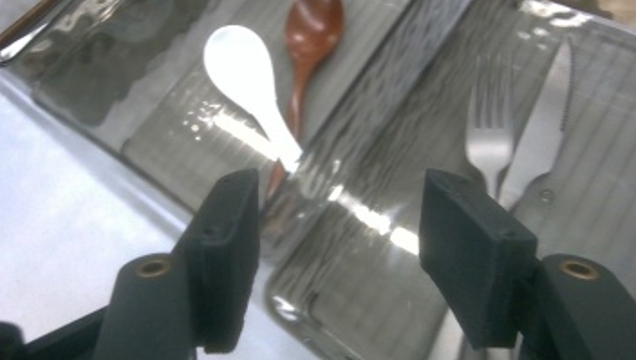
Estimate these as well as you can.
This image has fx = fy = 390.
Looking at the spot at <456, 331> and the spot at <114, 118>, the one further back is the spot at <114, 118>.
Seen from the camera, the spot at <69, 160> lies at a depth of 28 centimetres.
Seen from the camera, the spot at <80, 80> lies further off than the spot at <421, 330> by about 4 centimetres.
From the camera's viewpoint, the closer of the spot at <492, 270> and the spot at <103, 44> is the spot at <492, 270>.
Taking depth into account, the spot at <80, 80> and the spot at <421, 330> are 25 centimetres apart.
